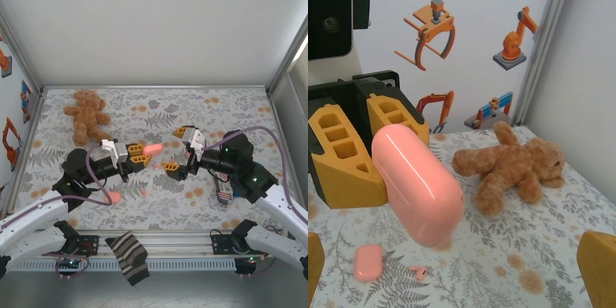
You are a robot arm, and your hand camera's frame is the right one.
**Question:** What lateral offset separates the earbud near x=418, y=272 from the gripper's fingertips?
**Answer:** 5.1 cm left.

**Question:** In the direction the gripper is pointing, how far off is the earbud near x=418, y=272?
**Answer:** 21.6 cm.

